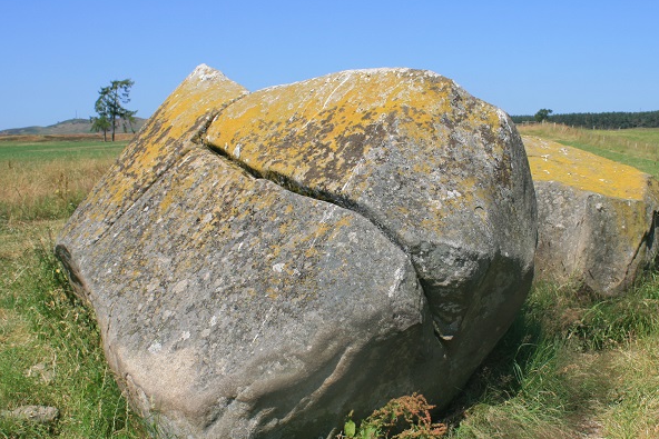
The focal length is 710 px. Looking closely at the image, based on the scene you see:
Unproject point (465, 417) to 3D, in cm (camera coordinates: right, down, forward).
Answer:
(82, 119, 420)

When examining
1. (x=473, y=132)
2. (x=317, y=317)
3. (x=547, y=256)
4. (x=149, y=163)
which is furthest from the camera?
(x=547, y=256)

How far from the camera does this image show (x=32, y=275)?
5.88 m

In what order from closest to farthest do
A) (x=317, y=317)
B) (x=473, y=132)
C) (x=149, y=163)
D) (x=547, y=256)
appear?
(x=317, y=317), (x=473, y=132), (x=149, y=163), (x=547, y=256)

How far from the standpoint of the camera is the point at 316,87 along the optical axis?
4582 millimetres

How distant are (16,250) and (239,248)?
661 centimetres

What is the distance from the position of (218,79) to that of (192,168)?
137 centimetres

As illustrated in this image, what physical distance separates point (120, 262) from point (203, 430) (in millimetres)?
1239

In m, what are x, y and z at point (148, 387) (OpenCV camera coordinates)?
(-0.88, 0.82, 3.53)

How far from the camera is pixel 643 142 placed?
39965mm

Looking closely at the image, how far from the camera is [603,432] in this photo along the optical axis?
428cm

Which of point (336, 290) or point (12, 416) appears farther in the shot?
point (12, 416)

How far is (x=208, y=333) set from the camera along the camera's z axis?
351cm

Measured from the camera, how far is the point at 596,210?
6.08 meters

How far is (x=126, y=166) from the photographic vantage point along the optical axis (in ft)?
17.0

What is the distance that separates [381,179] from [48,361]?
2615mm

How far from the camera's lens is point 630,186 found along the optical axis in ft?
21.3

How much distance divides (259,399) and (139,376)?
25.5 inches

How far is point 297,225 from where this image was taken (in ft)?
12.4

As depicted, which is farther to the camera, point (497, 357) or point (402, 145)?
point (497, 357)

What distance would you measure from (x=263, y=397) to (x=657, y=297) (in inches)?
159

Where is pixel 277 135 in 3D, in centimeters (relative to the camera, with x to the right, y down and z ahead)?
(-31, -52, 437)
